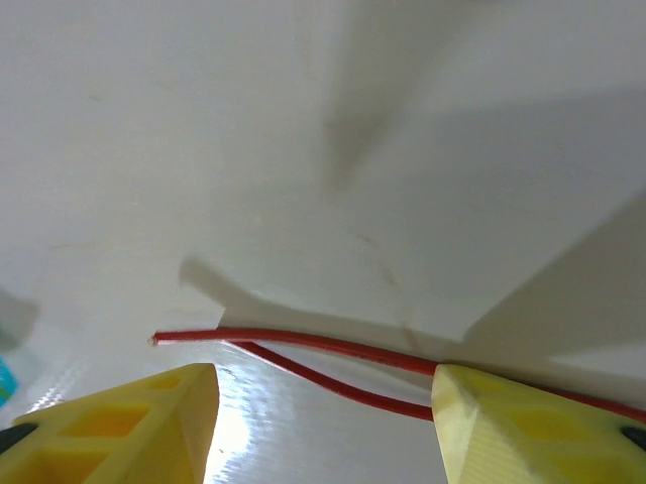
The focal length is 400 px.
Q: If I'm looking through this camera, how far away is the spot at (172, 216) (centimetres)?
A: 9
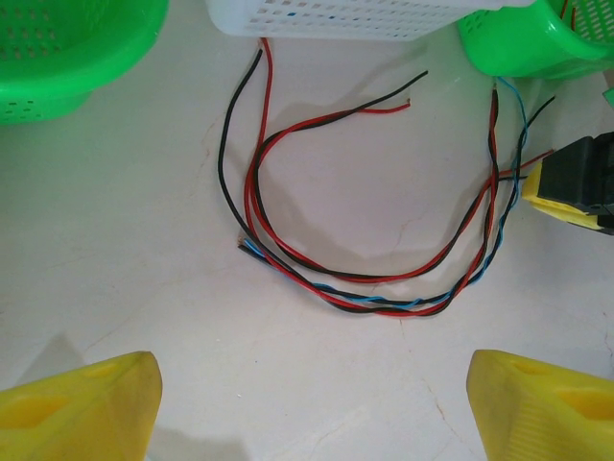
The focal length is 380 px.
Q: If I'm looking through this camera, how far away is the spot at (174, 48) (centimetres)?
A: 26
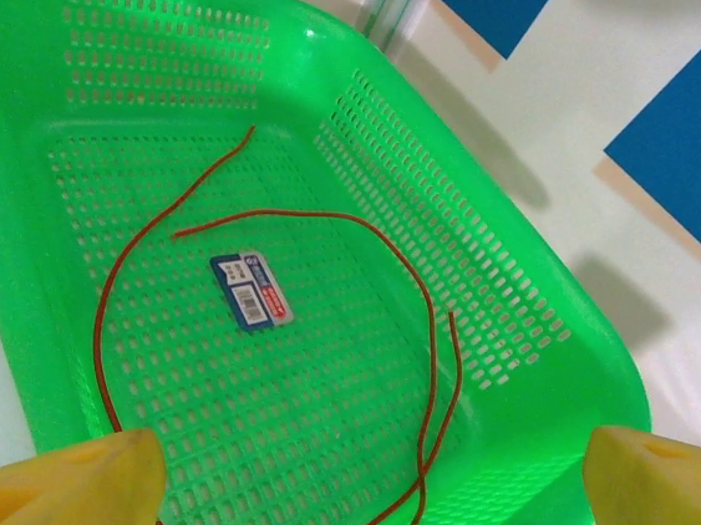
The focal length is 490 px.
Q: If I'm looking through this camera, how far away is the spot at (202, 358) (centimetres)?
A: 26
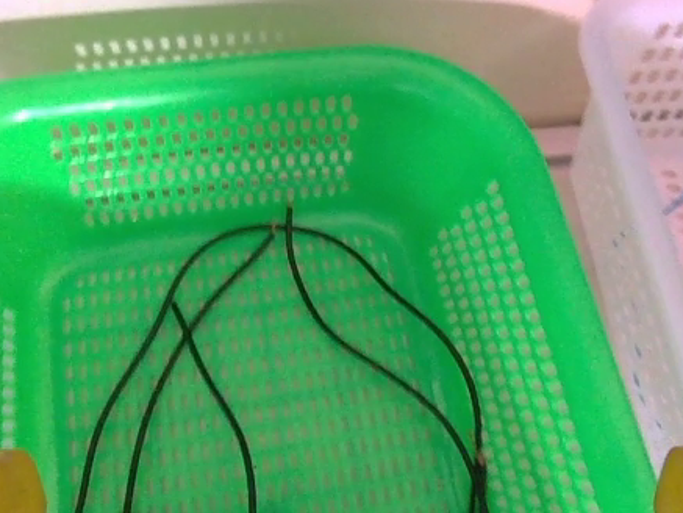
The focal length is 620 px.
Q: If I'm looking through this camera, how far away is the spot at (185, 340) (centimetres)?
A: 30
